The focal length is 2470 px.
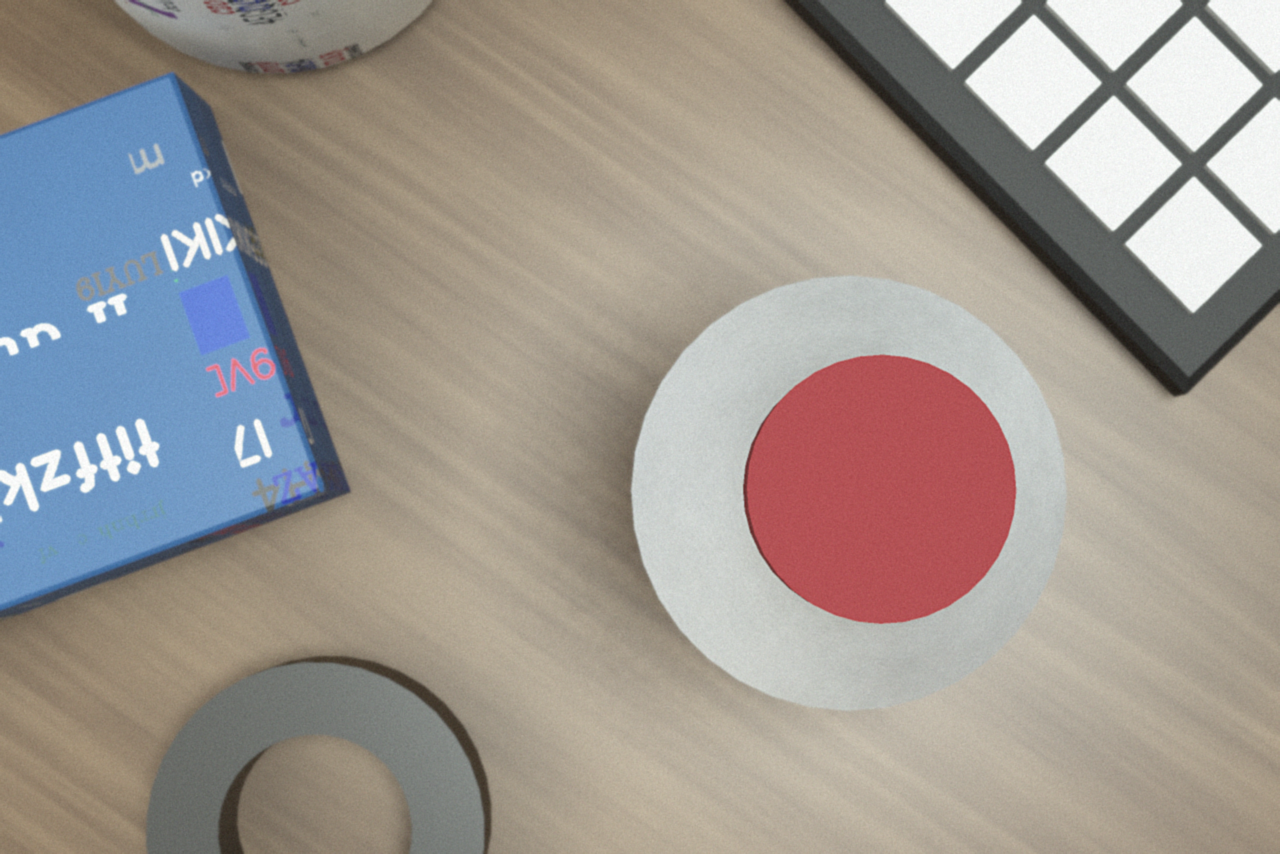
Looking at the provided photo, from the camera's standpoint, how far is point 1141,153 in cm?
41.1

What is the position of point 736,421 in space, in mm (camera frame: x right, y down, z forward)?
(12, -1, 300)

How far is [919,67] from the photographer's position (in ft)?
1.361

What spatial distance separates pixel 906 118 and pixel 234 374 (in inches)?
4.82

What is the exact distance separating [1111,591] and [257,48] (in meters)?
0.171

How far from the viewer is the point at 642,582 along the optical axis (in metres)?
0.426

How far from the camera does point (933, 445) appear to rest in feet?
0.901

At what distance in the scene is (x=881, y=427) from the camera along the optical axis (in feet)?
0.902

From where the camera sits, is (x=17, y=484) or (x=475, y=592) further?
(x=475, y=592)

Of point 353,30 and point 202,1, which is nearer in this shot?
point 202,1

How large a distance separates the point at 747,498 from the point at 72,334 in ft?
0.517

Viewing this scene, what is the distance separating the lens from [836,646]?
0.992 feet

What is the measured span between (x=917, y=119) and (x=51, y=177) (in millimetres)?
143

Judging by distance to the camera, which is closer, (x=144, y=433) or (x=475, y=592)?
(x=144, y=433)

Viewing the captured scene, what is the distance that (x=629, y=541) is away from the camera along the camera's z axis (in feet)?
1.399

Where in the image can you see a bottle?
(849, 493)

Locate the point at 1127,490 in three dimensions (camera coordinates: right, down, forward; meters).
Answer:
(0.084, 0.011, 0.426)

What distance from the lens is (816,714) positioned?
42.5 cm
